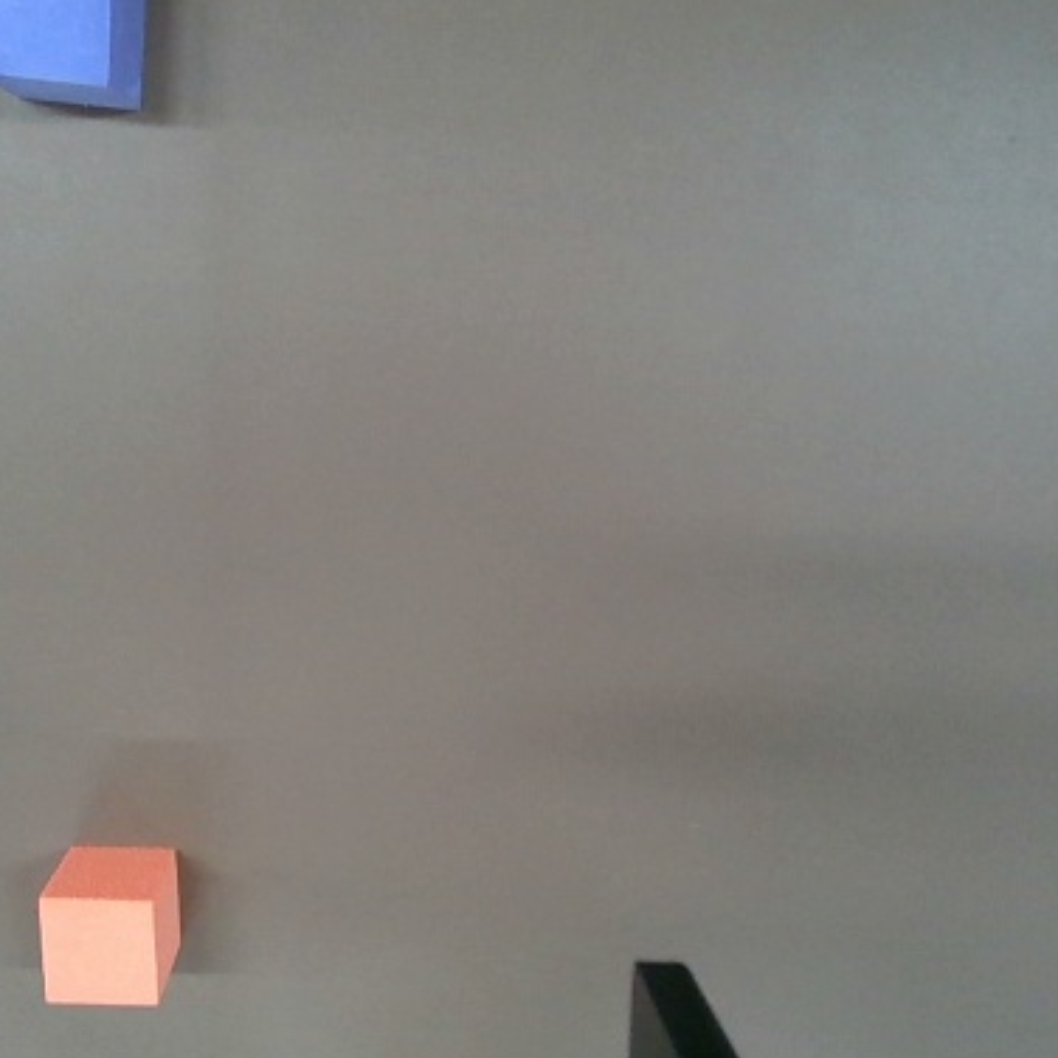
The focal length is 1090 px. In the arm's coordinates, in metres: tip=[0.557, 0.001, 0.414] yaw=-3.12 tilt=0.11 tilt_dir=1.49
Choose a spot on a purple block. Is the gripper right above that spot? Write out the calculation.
Purple block: pixel (57, 15)
Spot straight below the gripper: (372, 516)
Error right in the picture ≈ -0.128 m
Error up in the picture ≈ 0.227 m
Picture right, in the arm's axes = (cos(yaw), sin(yaw)) = (cos(-3.12), sin(-3.12)) = (-1.000, -0.022)
Picture up, in the arm's axes = (-sin(yaw), cos(yaw)) = (0.022, -1.000)
Move = error right * picture right + error up * picture up = -0.128 * (-1.000, -0.022) + 0.227 * (0.022, -1.000) = (0.133, -0.224) m
Target = tip + move = (0.557, 0.001) + (0.133, -0.224) = (0.690, -0.223) m
Distance to move = sqrt(0.133^2 + (-0.224)^2) = 0.261 m
Lined up (within 0.02 m)? 0.261 >= 0.02, so no
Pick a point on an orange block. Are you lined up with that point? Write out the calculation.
Orange block: pixel (105, 927)
Spot straight below the gripper: (372, 516)
Error right in the picture ≈ -0.140 m
Error up in the picture ≈ -0.206 m
Picture right, in the arm's axes = (cos(yaw), sin(yaw)) = (cos(-3.12), sin(-3.12)) = (-1.000, -0.022)
Picture up, in the arm's axes = (-sin(yaw), cos(yaw)) = (0.022, -1.000)
Move = error right * picture right + error up * picture up = -0.140 * (-1.000, -0.022) + (-0.206) * (0.022, -1.000) = (0.135, 0.209) m
Target = tip + move = (0.557, 0.001) + (0.135, 0.209) = (0.692, 0.210) m
Distance to move = sqrt(0.135^2 + 0.209^2) = 0.249 m
Lined up (within 0.02 m)? 0.249 >= 0.02, so no
